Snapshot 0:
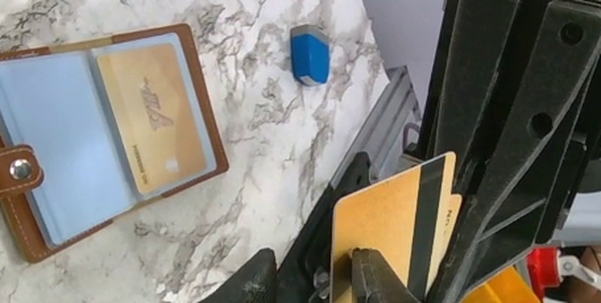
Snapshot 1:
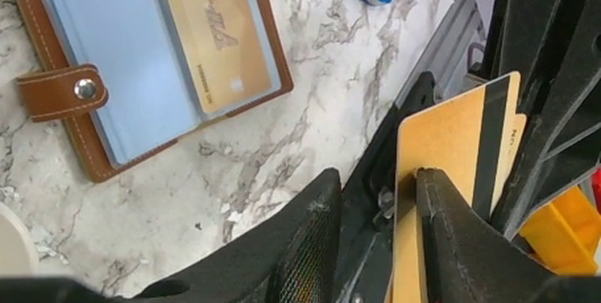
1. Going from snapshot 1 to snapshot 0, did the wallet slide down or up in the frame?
down
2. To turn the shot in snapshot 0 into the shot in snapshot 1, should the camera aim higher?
no
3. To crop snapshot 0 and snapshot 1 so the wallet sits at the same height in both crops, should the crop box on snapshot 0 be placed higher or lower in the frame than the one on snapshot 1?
lower
